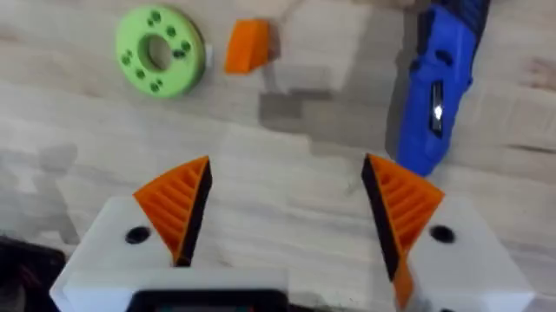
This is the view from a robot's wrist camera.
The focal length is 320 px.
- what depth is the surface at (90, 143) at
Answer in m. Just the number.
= 0.394
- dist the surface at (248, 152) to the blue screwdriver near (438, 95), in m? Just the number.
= 0.206
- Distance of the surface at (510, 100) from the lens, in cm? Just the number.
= 31.2
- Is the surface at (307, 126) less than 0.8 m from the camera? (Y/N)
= Y
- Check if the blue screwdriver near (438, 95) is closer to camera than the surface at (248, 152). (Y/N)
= Y
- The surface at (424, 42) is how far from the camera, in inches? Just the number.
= 10.9
